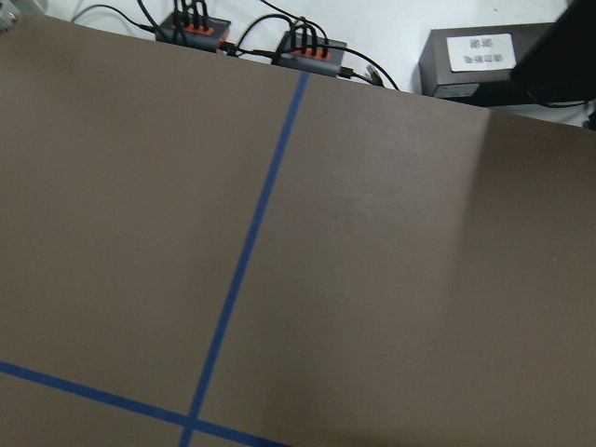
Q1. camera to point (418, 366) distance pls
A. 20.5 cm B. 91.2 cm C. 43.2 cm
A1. C. 43.2 cm

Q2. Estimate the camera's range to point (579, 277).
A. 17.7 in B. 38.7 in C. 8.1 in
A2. A. 17.7 in

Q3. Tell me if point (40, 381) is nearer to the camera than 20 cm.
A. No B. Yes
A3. A. No

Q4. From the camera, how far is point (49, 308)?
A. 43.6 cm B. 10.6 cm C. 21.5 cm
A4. A. 43.6 cm

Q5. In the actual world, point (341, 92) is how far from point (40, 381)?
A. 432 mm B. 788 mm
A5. A. 432 mm

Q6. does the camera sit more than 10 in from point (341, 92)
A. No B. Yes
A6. B. Yes

